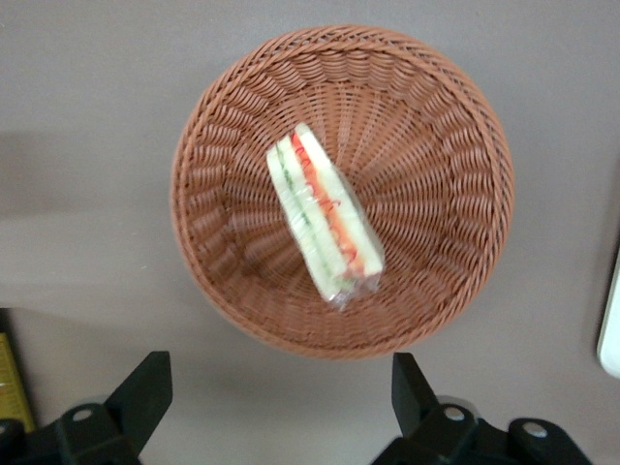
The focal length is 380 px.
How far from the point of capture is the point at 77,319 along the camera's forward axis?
43.3cm

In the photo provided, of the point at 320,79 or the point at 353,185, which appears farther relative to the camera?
the point at 353,185

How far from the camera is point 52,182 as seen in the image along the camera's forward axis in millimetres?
383

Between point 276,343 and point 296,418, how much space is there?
0.157m

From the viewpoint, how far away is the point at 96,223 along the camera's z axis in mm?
395

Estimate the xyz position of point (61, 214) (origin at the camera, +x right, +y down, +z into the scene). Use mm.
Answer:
(-265, -24, 393)

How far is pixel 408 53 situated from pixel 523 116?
0.142 m

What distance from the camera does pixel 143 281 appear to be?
414mm

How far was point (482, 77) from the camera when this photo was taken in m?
0.334

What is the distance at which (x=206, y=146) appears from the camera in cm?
32.4

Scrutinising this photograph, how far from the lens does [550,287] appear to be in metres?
0.394

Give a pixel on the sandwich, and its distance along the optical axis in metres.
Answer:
(325, 224), 0.279 metres

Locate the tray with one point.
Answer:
[612,328]

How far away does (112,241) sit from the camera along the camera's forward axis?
0.400 meters

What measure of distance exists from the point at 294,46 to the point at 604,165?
1.010ft

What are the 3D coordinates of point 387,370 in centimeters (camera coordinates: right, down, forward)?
(8.8, 15.5, 43.6)

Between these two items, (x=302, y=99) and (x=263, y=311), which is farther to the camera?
(x=263, y=311)

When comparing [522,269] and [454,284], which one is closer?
[454,284]

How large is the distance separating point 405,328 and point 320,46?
0.259 m
